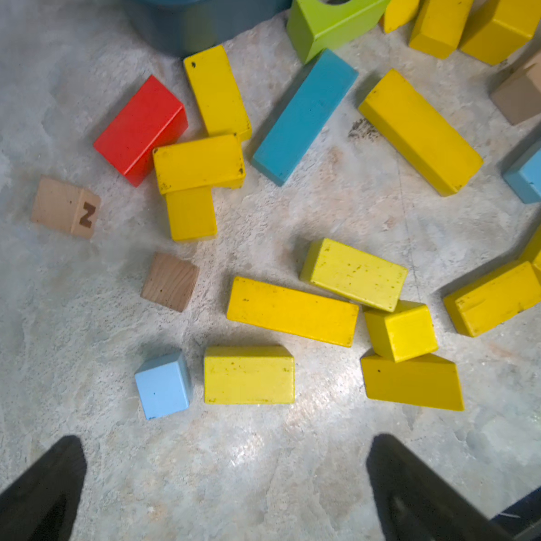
Prompt: If x increases rightward in the image, is the image x of the plain wooden cube at <171, 279> minus the image x of the yellow bar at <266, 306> positive or negative?
Response: negative

Prompt: Which way should the plain wooden cube at <171, 279> slide to reach the farther side edge of the photo, left or right?
Response: right

Prompt: If this photo were turned upside down, would the yellow bar show up to the right or left of the red block at <150, 122>?
Response: left

Prompt: If a horizontal line swept down the image from its top edge, which would it touch first, the red block at <150, 122> or the yellow bar?
Response: the red block

